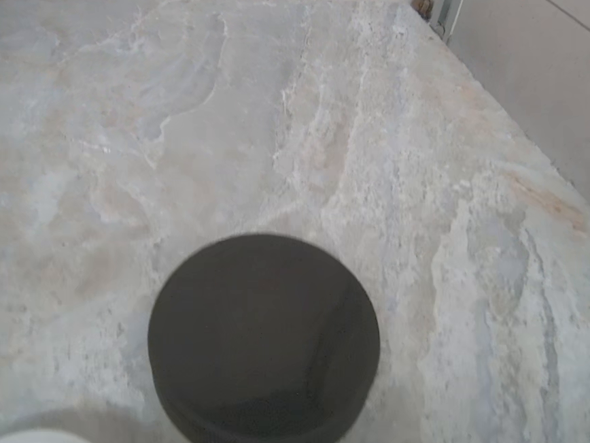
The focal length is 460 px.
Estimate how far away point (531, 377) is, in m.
0.19
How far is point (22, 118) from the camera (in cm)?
26.2
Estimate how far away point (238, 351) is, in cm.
16.5
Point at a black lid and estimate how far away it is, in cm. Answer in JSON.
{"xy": [262, 331], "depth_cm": 17.1}
